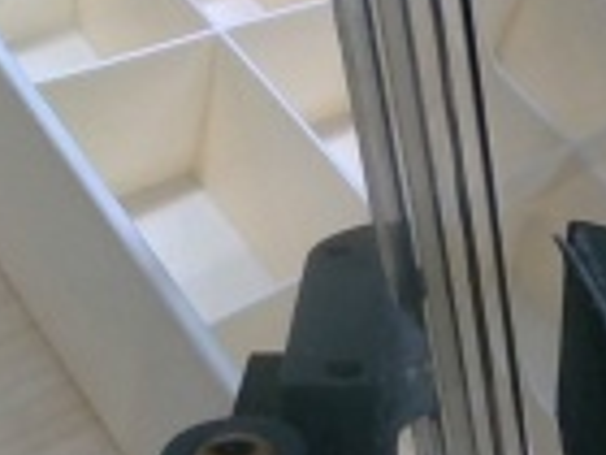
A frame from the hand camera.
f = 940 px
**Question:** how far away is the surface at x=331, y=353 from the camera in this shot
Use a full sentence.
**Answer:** Relative to the camera, the surface at x=331, y=353 sits at a depth of 0.082 m.

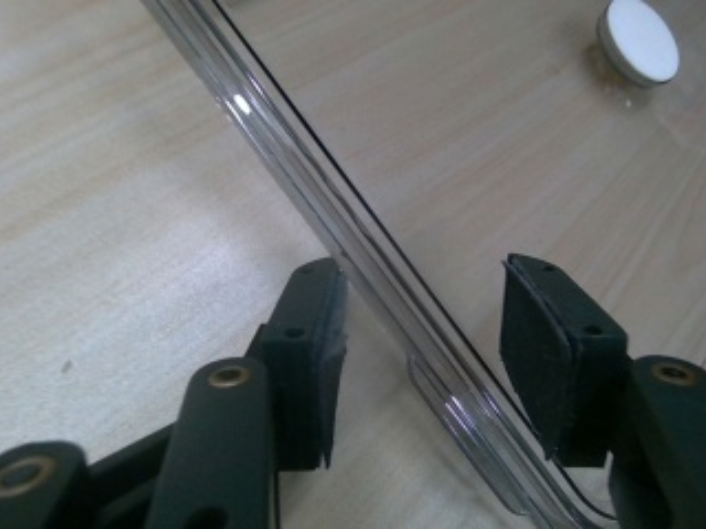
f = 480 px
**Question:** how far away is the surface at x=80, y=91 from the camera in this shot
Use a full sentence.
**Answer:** Relative to the camera, the surface at x=80, y=91 sits at a depth of 0.120 m.

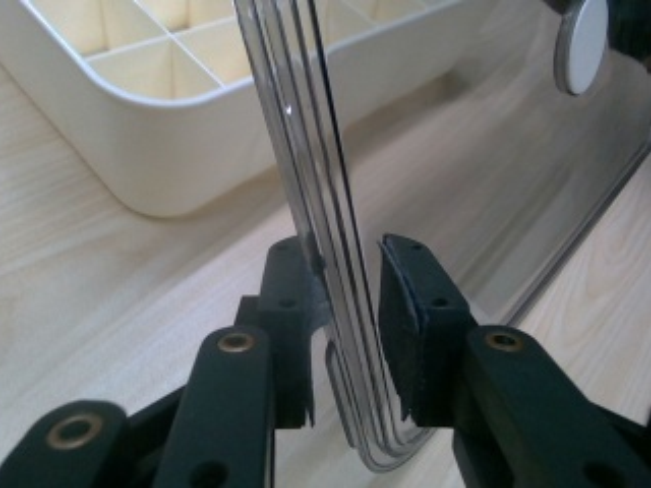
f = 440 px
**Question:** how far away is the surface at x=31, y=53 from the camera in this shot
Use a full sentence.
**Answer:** Relative to the camera, the surface at x=31, y=53 sits at a depth of 0.176 m.

